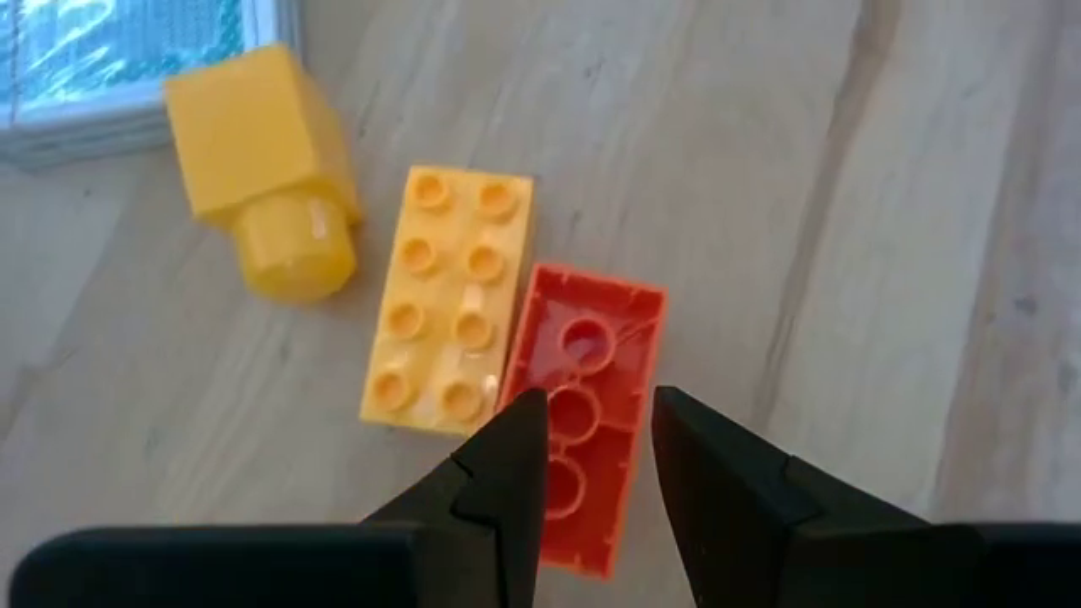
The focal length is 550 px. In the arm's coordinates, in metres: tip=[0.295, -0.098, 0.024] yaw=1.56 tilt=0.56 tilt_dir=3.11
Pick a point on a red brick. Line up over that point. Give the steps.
Red brick: at (580, 411)
Where the gripper would land: (595, 405)
Gap right in the picture ≈ -0.003 m
Gap up in the picture ≈ -0.001 m
Picture right, in the arm's axes = (cos(yaw), sin(yaw)) = (cos(1.56), sin(1.56)) = (0.011, 1.000)
Picture up, in the arm's axes = (-sin(yaw), cos(yaw)) = (-1.000, 0.011)
Move = gap right · picture right + gap up · picture up = -0.003 · (0.011, 1.000) + (-0.001) · (-1.000, 0.011) = (0.001, -0.003) m
Target = tip + move = (0.295, -0.098) + (0.001, -0.003) = (0.296, -0.101) m
Length of the move = √(0.001² + (-0.003)²) = 0.003 m
Lined up before the move (within 0.02 m)? 0.003 < 0.02, so yes
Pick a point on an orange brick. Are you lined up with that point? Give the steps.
Orange brick: at (450, 291)
Where the gripper would land: (595, 405)
Gap right in the picture ≈ -0.033 m
Gap up in the picture ≈ 0.028 m
Picture right, in the arm's axes = (cos(yaw), sin(yaw)) = (cos(1.56), sin(1.56)) = (0.011, 1.000)
Picture up, in the arm's axes = (-sin(yaw), cos(yaw)) = (-1.000, 0.011)
Move = gap right · picture right + gap up · picture up = -0.033 · (0.011, 1.000) + 0.028 · (-1.000, 0.011) = (-0.028, -0.033) m
Target = tip + move = (0.295, -0.098) + (-0.028, -0.033) = (0.267, -0.131) m
Length of the move = √((-0.028)² + (-0.033)²) = 0.043 m
Lined up (within 0.02 m)? 0.043 ≥ 0.02, so no
